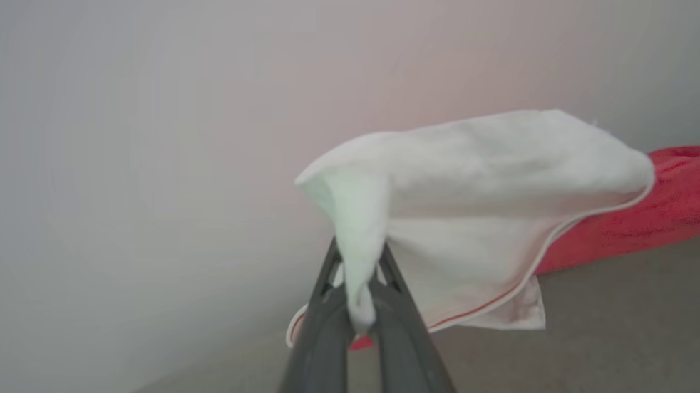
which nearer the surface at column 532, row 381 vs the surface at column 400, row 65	the surface at column 532, row 381
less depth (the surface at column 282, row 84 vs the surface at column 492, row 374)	the surface at column 492, row 374
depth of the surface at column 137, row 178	33.0 cm
